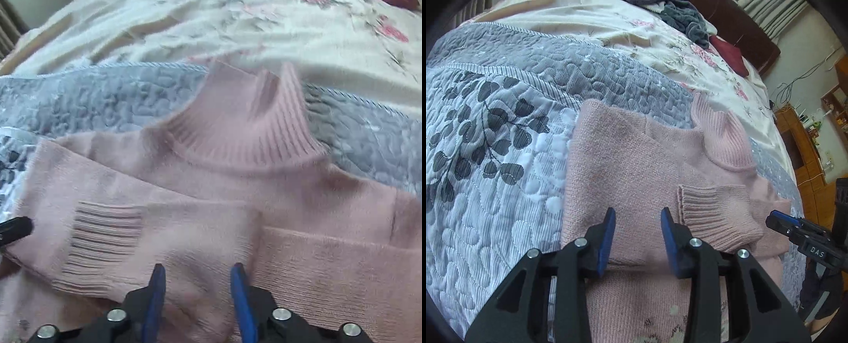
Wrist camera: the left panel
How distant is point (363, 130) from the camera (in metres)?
0.238

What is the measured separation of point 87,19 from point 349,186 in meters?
0.685

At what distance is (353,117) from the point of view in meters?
0.251

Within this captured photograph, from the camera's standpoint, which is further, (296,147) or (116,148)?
(116,148)

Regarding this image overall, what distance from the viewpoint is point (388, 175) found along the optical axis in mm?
204

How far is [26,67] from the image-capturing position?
41.7 centimetres

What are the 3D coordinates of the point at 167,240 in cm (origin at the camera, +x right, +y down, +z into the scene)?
(-3.4, 5.4, 17.9)

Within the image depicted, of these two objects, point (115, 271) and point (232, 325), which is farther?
point (115, 271)

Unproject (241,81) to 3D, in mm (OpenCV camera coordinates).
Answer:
(41, -119, 295)

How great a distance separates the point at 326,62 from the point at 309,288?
0.957ft

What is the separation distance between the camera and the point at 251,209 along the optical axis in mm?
189

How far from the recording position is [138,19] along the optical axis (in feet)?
1.393

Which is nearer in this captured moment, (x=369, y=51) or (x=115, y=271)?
(x=115, y=271)

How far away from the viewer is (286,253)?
18.0cm

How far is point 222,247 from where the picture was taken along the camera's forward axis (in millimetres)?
171

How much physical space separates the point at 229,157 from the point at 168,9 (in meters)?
0.401

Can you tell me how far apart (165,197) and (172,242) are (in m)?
0.057

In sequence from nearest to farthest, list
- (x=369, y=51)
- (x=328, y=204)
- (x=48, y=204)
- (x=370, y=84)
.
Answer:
(x=328, y=204)
(x=48, y=204)
(x=370, y=84)
(x=369, y=51)

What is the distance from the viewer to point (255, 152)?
0.753 ft

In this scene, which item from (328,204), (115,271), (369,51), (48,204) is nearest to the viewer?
(115,271)

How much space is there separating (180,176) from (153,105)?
124 millimetres

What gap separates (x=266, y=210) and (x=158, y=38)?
364mm

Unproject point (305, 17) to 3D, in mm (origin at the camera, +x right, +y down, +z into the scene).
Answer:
(199, -330, 398)
